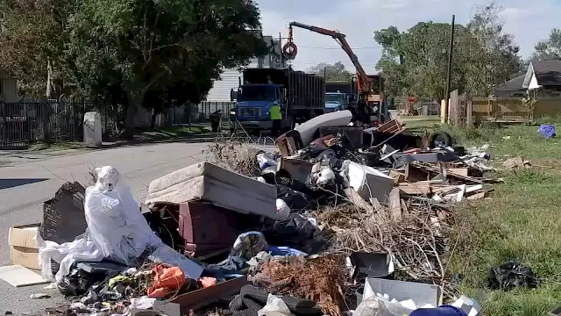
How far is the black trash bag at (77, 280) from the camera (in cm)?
676.6
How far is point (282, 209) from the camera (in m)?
9.40
